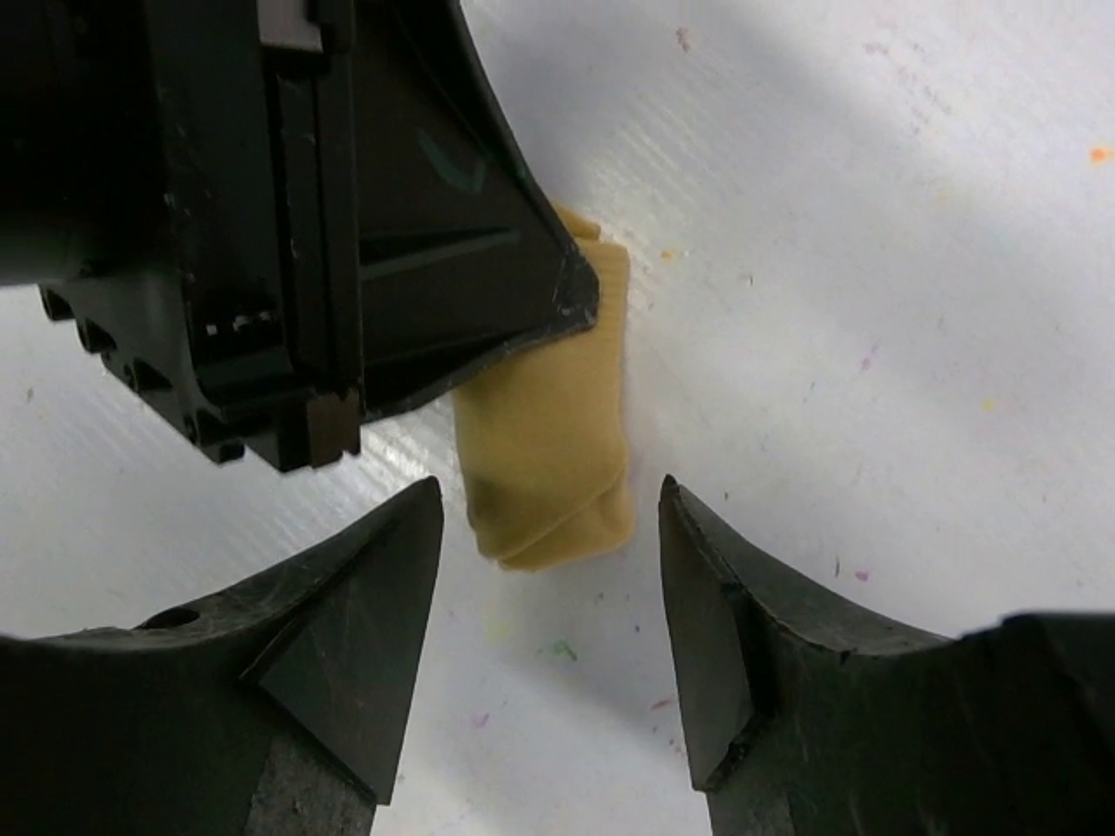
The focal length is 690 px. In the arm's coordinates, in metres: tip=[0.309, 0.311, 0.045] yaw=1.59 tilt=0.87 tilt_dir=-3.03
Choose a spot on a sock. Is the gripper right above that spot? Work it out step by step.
Sock: at (540, 422)
Where the gripper would land: (556, 490)
Gap right in the image ≈ -0.005 m
Gap up in the image ≈ 0.016 m
Image right, in the arm's axes = (cos(yaw), sin(yaw)) = (cos(1.59), sin(1.59)) = (-0.019, 1.000)
Image up, in the arm's axes = (-sin(yaw), cos(yaw)) = (-1.000, -0.019)
Move = gap right · image right + gap up · image up = -0.005 · (-0.019, 1.000) + 0.016 · (-1.000, -0.019) = (-0.016, -0.005) m
Goal = tip + move = (0.309, 0.311) + (-0.016, -0.005) = (0.293, 0.306) m
Distance to move = √((-0.016)² + (-0.005)²) = 0.017 m
Lined up (within 0.02 m)? 0.017 < 0.02, so yes
